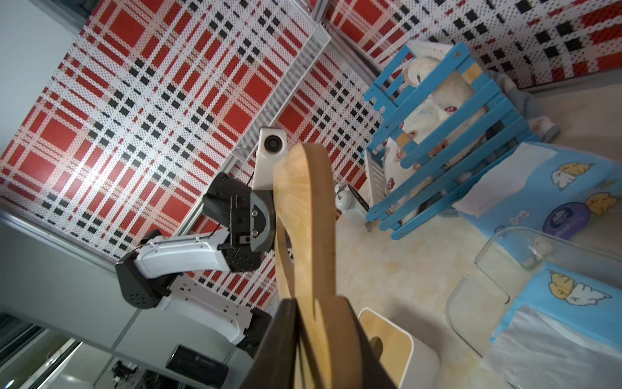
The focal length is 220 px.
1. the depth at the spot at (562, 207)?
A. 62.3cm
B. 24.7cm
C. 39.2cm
B
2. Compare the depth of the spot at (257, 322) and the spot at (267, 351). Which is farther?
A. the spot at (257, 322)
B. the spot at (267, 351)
A
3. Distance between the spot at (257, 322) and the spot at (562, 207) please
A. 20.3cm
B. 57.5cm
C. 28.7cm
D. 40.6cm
B
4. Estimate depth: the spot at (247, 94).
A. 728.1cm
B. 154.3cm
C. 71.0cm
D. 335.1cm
C
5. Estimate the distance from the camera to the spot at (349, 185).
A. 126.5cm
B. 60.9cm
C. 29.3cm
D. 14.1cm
B
